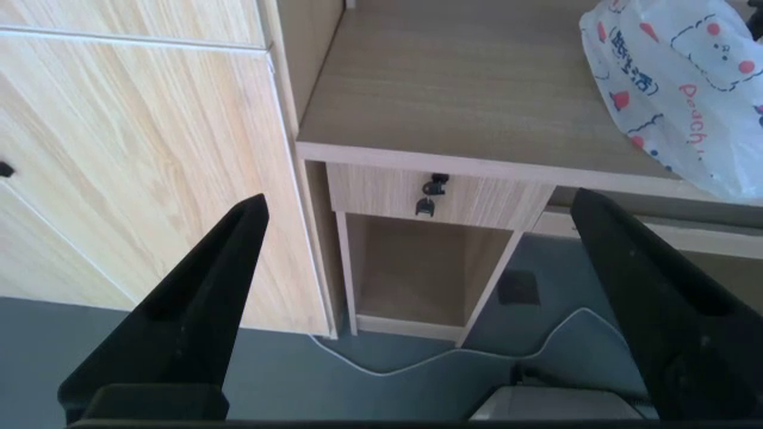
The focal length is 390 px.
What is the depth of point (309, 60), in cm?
48.1
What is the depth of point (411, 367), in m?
1.029
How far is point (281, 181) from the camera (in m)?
0.515
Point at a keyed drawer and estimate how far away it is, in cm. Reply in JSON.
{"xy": [491, 203], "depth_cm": 52.2}
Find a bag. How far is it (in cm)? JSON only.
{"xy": [674, 53], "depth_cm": 38.9}
